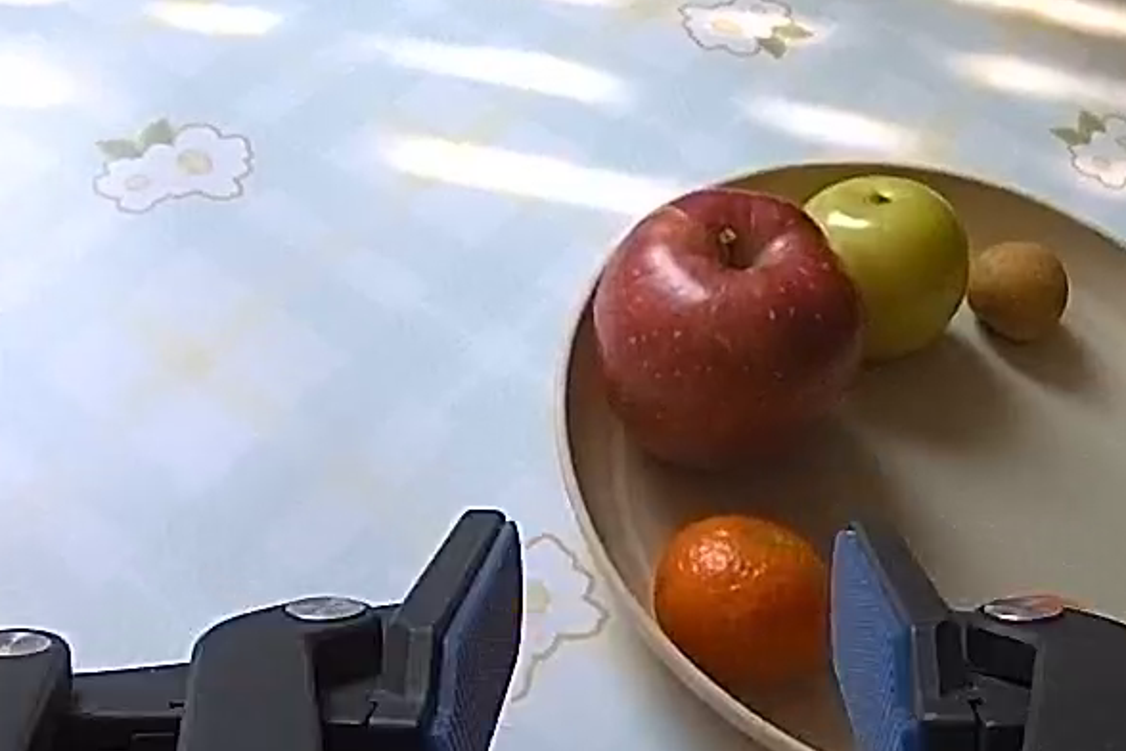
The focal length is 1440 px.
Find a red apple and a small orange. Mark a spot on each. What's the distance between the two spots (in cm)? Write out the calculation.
Red apple: pixel (730, 326), depth ≈ 29.8 cm
Small orange: pixel (745, 600), depth ≈ 27.6 cm
Gap in the image plane ≈ 5.3 cm
Depth gap = 29.8 - 27.6 = 2.2 cm
Distance = √(gap in the image plane² + depth gap²) = √(5.3² + 2.2²) = 5.7 cm
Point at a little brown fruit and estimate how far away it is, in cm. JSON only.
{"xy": [1017, 288], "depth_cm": 37.9}
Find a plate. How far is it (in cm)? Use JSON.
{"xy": [1100, 466], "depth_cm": 36.0}
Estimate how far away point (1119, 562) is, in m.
0.339
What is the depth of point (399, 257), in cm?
37.4
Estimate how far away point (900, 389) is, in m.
0.367
